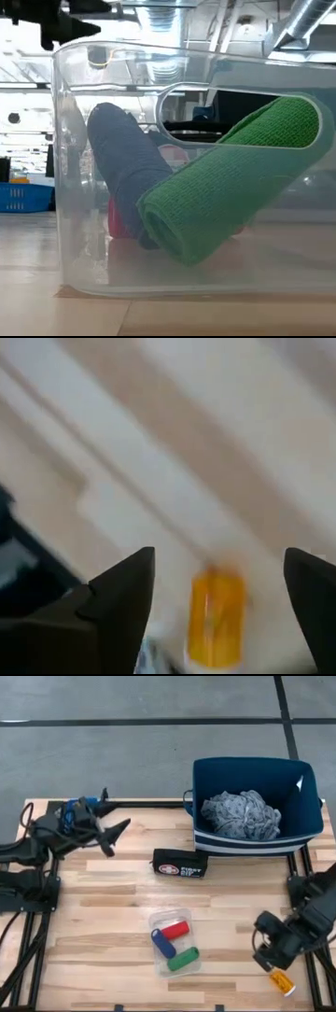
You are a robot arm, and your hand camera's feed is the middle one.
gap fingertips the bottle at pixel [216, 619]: 12.3 cm.
